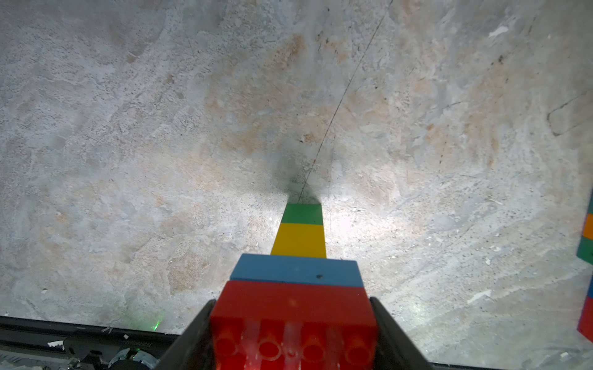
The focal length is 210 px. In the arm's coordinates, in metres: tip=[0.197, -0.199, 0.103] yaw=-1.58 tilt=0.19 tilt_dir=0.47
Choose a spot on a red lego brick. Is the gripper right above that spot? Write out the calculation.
Red lego brick: at (281, 325)
Going straight down, the gripper lands at: (293, 306)
Error right in the picture ≈ -0.002 m
Error up in the picture ≈ 0.010 m, ignoring height (the point only appears below the landing spot because of the viewpoint)
Picture right, in the arm's axes = (cos(yaw), sin(yaw)) = (cos(-1.58), sin(-1.58)) = (-0.009, -1.000)
Picture up, in the arm's axes = (-sin(yaw), cos(yaw)) = (1.000, -0.009)
Move = error right × picture right + error up × picture up = -0.002 × (-0.009, -1.000) + 0.010 × (1.000, -0.009) = (0.010, 0.002) m
Goal = tip + move = (0.197, -0.199) + (0.010, 0.002) = (0.207, -0.197) m
Distance to move = √(0.010² + 0.002²) = 0.010 m
Lined up (within 0.02 m)? 0.010 < 0.02, so yes
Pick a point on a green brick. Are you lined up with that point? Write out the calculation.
Green brick: at (299, 213)
Going straight down, the gripper lands at: (293, 306)
Error right in the picture ≈ -0.001 m
Error up in the picture ≈ 0.010 m
Picture right, in the arm's axes = (cos(yaw), sin(yaw)) = (cos(-1.58), sin(-1.58)) = (-0.009, -1.000)
Picture up, in the arm's axes = (-sin(yaw), cos(yaw)) = (1.000, -0.009)
Move = error right × picture right + error up × picture up = -0.001 × (-0.009, -1.000) + 0.010 × (1.000, -0.009) = (0.010, 0.001) m
Goal = tip + move = (0.197, -0.199) + (0.010, 0.001) = (0.207, -0.198) m
Distance to move = √(0.010² + 0.001²) = 0.010 m
Lined up (within 0.02 m)? 0.010 < 0.02, so yes
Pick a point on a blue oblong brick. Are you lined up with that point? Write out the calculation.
Blue oblong brick: at (258, 267)
Going straight down, the gripper lands at: (293, 306)
Error right in the picture ≈ -0.018 m
Error up in the picture ≈ 0.011 m
Picture right, in the arm's axes = (cos(yaw), sin(yaw)) = (cos(-1.58), sin(-1.58)) = (-0.009, -1.000)
Picture up, in the arm's axes = (-sin(yaw), cos(yaw)) = (1.000, -0.009)
Move = error right × picture right + error up × picture up = -0.018 × (-0.009, -1.000) + 0.011 × (1.000, -0.009) = (0.011, 0.018) m
Goal = tip + move = (0.197, -0.199) + (0.011, 0.018) = (0.208, -0.181) m
Distance to move = √(0.011² + 0.018²) = 0.021 m
Lined up (within 0.02 m)? 0.021 ≥ 0.02, so no
